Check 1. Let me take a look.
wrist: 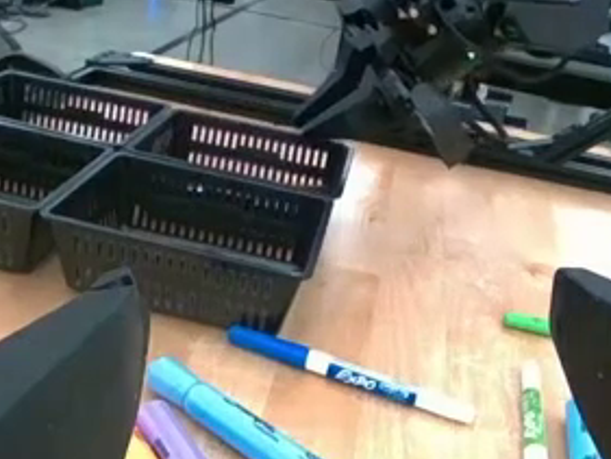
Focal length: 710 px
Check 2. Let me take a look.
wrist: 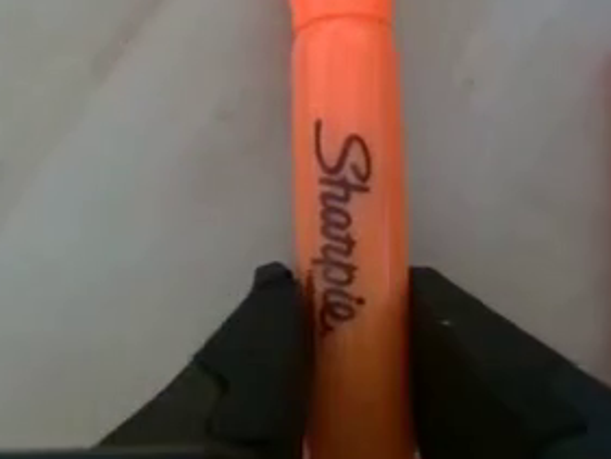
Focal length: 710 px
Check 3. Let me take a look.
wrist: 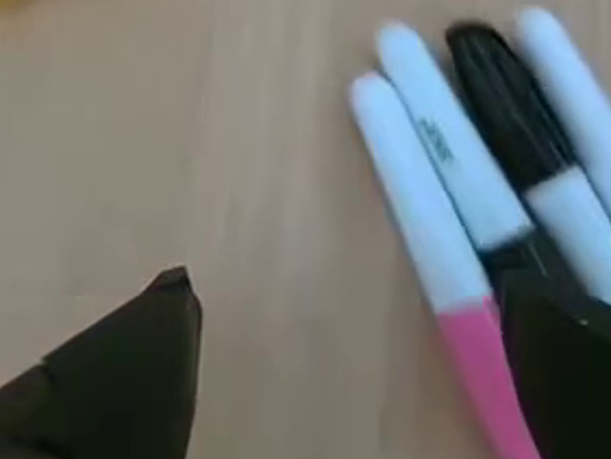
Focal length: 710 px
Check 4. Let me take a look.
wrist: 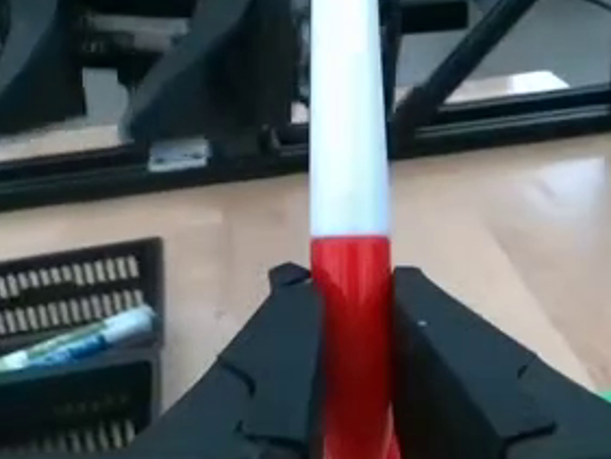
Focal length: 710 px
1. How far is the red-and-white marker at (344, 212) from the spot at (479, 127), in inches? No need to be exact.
22
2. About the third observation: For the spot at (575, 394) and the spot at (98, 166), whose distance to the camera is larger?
spot at (98, 166)
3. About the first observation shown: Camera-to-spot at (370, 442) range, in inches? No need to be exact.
14
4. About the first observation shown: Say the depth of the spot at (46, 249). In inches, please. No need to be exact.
17
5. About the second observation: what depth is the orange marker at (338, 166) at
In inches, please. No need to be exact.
4
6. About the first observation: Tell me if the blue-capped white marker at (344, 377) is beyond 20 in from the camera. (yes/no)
No.
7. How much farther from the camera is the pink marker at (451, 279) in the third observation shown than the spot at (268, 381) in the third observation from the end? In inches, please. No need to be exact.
3
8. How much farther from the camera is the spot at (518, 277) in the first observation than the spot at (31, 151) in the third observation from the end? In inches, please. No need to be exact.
17
